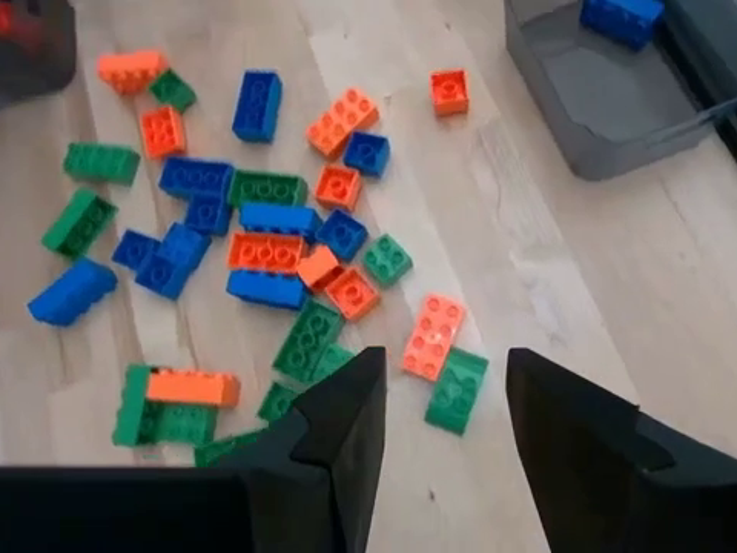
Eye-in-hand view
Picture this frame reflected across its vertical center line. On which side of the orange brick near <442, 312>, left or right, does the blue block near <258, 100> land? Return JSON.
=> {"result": "right"}
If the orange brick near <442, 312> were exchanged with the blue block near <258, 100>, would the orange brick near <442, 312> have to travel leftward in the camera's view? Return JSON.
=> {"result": "yes"}
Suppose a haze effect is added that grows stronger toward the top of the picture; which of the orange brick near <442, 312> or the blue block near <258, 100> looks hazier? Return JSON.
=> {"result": "the blue block"}
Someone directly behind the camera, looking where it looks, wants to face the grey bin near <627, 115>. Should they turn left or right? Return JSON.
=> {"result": "right"}
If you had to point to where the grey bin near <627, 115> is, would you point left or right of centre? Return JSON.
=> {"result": "right"}
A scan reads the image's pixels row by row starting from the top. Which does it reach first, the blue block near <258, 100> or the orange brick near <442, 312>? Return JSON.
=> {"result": "the blue block"}
